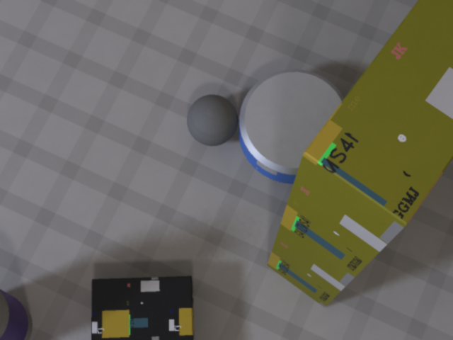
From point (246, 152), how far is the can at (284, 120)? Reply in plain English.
From point (246, 152) to the can at (284, 120) it is 3.9 cm.
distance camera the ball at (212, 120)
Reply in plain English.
From where the picture was taken, the ball at (212, 120) is about 64.6 cm away.
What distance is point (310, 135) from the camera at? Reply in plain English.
The camera sees point (310, 135) at a depth of 64.7 cm.
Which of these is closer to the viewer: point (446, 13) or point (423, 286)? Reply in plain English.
Between point (446, 13) and point (423, 286), the one that comes first in depth is point (446, 13).
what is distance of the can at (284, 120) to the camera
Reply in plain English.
The range from the camera to the can at (284, 120) is 65.0 cm.
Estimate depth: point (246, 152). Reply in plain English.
The distance between the lens and point (246, 152) is 66.0 cm.
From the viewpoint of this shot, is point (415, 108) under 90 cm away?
yes
